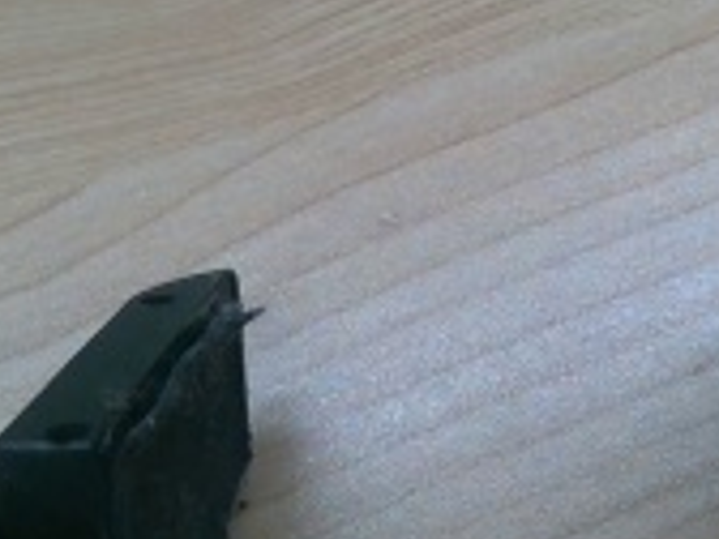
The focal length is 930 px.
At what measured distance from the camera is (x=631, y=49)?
13.6cm

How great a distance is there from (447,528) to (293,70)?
0.230 ft

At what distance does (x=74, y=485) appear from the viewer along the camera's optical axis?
0.06 metres

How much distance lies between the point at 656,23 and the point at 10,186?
0.10 m

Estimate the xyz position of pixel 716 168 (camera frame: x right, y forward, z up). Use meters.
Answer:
(0.049, 0.124, 0.014)

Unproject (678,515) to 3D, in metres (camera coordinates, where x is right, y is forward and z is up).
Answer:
(0.036, 0.101, -0.028)

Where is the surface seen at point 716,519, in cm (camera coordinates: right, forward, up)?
(4.0, 10.1, -2.8)

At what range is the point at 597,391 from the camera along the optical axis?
109 mm

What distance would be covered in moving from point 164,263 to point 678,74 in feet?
0.25

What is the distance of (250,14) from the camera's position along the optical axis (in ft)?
0.47

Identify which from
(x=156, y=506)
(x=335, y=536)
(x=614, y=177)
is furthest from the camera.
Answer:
(x=614, y=177)

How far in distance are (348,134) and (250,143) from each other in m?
0.01

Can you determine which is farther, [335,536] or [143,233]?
[143,233]

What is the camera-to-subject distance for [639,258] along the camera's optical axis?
0.386 ft

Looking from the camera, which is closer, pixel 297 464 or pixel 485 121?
pixel 297 464

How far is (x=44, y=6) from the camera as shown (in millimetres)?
147

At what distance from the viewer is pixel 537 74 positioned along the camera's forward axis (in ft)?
0.44

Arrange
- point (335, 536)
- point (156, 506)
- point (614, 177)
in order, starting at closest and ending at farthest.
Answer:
point (156, 506), point (335, 536), point (614, 177)

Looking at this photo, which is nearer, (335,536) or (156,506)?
(156,506)

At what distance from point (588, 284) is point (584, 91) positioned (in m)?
0.03

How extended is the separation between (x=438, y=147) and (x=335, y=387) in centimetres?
3.8

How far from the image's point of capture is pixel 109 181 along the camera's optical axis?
0.13 meters

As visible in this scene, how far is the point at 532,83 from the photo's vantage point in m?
0.13
